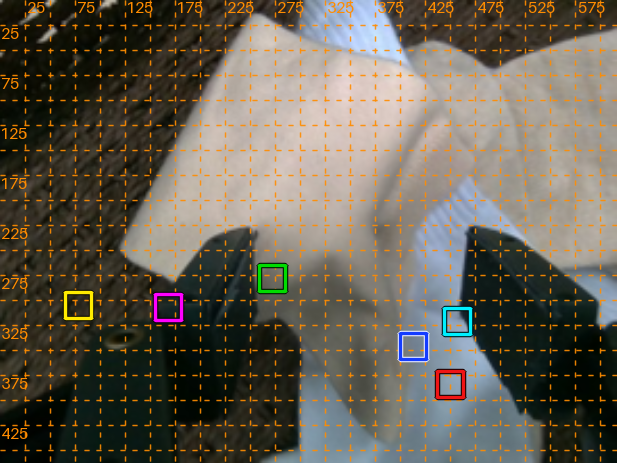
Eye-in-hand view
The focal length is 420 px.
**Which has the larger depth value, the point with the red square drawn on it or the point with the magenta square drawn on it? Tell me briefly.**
It would be the point with the red square drawn on it.

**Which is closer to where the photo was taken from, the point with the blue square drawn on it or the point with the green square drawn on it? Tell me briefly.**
The point with the green square drawn on it is nearer.

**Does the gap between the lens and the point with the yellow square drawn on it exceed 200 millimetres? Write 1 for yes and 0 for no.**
0

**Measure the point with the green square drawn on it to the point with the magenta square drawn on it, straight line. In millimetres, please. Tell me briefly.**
Looks like 40 millimetres.

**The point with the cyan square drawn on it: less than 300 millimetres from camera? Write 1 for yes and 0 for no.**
1

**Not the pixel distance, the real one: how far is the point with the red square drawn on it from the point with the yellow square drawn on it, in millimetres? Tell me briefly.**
I get 134 millimetres.

